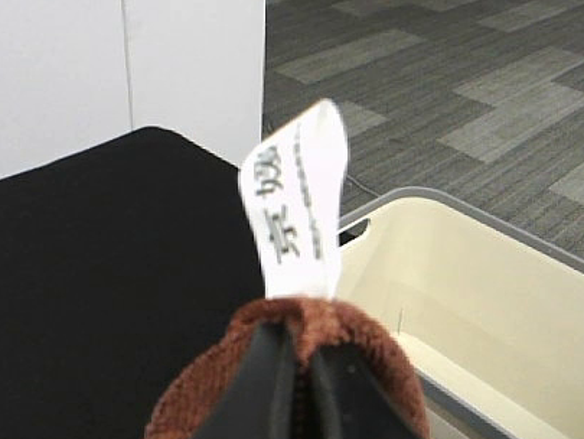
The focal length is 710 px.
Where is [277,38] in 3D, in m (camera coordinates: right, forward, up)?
(-0.080, 3.911, 1.006)

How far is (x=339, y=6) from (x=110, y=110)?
11.013 ft

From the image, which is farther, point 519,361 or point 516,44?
point 516,44

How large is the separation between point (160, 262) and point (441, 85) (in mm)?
2720

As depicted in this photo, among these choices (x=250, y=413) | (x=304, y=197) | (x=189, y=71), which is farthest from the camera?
(x=189, y=71)

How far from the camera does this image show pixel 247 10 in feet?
4.993

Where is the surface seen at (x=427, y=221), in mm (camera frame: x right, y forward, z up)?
(160, 841, -2)

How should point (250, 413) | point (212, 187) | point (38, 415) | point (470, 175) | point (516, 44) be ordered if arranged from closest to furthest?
point (250, 413), point (38, 415), point (212, 187), point (470, 175), point (516, 44)

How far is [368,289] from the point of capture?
2.779ft

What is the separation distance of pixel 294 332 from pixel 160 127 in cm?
128.4

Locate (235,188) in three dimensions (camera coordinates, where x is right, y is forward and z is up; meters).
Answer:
(-0.094, 1.186, 0.052)

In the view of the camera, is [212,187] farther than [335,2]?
No

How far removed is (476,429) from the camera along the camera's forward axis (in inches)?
22.20

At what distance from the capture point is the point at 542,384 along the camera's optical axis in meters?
0.794

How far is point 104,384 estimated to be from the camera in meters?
0.821

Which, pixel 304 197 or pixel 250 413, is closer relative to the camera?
pixel 250 413

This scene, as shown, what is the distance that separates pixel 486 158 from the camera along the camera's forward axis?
288.0cm

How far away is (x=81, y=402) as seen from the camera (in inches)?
31.50

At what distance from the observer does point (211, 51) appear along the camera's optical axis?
147.7 centimetres

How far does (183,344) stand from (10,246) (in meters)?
0.327

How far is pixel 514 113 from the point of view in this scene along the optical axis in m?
3.240

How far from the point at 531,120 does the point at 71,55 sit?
2.449 metres

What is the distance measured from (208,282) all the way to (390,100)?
8.112ft
